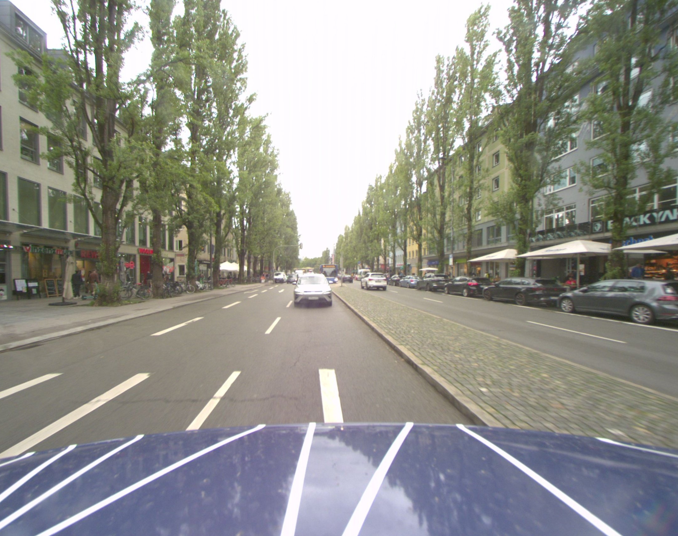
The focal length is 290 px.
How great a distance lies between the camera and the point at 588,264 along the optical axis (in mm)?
24253

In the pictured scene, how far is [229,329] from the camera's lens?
8579mm

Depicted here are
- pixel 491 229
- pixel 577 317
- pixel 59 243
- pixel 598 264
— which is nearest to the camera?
pixel 577 317

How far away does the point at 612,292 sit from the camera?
1098 centimetres

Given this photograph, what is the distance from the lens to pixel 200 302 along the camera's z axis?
55.5 feet

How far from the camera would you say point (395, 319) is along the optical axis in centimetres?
920

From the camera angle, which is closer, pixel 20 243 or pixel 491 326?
pixel 491 326

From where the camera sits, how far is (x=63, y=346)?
6.56 meters

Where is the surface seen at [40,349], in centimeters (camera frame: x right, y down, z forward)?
(-732, 199, 630)

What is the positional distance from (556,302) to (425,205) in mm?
23701

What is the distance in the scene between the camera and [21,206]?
54.6 feet

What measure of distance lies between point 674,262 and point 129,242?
43.4 meters

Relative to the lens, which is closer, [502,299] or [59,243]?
[502,299]

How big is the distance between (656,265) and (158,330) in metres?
30.5

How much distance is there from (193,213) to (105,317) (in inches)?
522

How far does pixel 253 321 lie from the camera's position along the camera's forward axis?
10001 mm

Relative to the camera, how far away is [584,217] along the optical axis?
81.3ft

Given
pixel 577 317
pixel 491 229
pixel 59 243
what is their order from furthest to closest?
pixel 491 229 → pixel 59 243 → pixel 577 317

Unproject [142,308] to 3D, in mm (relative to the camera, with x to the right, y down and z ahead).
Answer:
(-9679, 1990, 13167)

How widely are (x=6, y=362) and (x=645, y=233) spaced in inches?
1204

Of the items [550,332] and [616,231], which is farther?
[616,231]

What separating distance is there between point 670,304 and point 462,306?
21.3ft

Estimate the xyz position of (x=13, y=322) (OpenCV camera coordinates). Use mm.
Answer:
(-11475, 1914, 8994)
